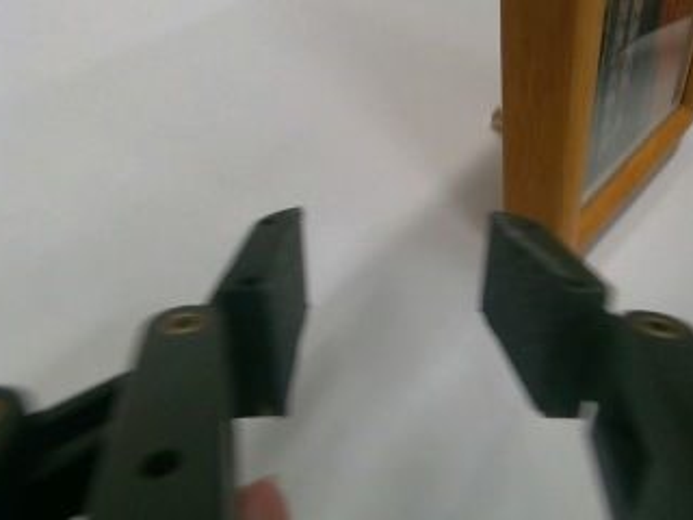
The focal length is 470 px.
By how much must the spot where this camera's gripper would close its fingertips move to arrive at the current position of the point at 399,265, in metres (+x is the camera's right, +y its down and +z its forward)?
(0.009, 0.006, 0.053)

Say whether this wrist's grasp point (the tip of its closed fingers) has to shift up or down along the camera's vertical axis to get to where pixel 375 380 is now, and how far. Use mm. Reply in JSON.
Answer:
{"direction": "down", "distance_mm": 40}

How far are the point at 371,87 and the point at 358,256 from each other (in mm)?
86

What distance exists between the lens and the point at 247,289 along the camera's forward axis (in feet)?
0.258

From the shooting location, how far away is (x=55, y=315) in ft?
0.459

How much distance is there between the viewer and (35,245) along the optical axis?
0.151 metres

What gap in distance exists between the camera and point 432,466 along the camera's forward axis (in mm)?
127

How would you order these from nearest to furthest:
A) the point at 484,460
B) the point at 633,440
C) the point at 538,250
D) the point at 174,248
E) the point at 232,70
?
1. the point at 633,440
2. the point at 538,250
3. the point at 484,460
4. the point at 174,248
5. the point at 232,70

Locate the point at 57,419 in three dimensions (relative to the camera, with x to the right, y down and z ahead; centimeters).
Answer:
(-4.1, 2.2, 6.7)

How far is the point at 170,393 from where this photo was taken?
2.42 inches

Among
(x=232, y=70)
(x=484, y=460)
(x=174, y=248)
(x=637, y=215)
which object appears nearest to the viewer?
(x=484, y=460)

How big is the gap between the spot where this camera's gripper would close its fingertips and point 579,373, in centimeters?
4.9

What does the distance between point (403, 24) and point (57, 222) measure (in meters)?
0.176

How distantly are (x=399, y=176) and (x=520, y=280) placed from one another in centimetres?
9.9

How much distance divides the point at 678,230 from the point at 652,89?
0.181 ft

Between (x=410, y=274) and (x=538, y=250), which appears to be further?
(x=410, y=274)

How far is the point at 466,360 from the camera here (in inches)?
5.67

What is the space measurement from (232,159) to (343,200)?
0.044 meters

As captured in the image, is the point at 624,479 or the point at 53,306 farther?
the point at 53,306

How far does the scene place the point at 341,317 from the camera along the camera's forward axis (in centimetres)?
14.8

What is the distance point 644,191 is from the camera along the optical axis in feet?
0.609

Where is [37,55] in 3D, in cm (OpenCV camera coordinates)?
(-12.6, -8.4, 19.6)

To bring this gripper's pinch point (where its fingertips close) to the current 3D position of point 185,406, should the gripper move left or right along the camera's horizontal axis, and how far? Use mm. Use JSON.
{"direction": "left", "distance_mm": 29}

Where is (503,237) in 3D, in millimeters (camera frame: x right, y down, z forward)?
(32, -5, 96)

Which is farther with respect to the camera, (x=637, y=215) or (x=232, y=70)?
(x=232, y=70)

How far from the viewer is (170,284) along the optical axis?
14.8 cm

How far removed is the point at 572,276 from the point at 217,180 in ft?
0.425
